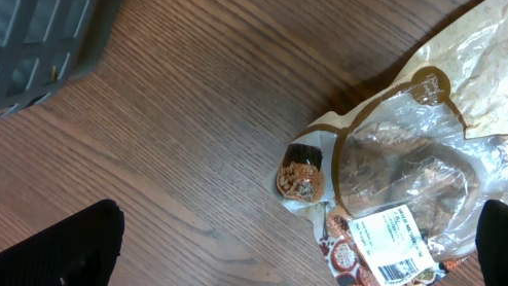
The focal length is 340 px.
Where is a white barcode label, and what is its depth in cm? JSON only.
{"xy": [392, 248], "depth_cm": 21.0}
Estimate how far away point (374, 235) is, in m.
0.21
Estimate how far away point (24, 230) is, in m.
0.31
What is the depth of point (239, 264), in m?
0.27
